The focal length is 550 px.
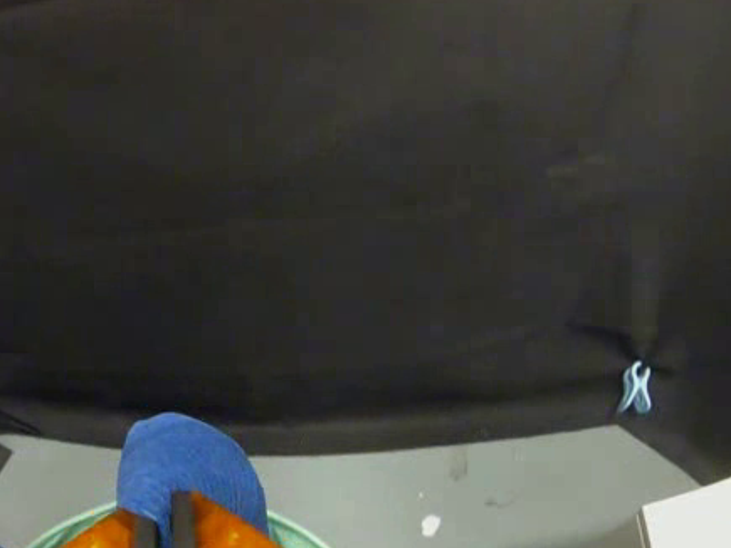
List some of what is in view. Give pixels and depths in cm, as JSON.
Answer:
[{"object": "black wall cloth", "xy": [333, 160], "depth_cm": 68.5}]

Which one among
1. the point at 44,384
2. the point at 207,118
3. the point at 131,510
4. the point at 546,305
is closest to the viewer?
the point at 131,510

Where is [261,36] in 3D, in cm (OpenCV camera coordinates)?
(-9.8, -30.7, 55.4)

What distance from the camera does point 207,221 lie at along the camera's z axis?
0.686 m

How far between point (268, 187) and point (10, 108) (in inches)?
13.57

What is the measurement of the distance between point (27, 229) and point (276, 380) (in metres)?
0.519

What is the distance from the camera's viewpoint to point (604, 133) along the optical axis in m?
0.788

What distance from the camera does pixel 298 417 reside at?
1.020 m

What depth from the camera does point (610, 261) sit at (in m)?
0.979

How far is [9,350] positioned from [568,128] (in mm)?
985

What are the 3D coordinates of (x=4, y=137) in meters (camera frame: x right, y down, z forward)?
(-0.421, -0.196, 0.520)

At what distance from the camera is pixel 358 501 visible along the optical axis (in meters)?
1.040

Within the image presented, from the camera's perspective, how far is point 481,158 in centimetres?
75.1

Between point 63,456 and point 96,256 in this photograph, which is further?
point 63,456

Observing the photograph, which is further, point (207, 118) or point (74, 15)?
point (207, 118)

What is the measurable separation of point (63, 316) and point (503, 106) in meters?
0.741

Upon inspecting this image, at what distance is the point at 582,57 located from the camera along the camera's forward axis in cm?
69.6

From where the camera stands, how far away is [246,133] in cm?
62.5
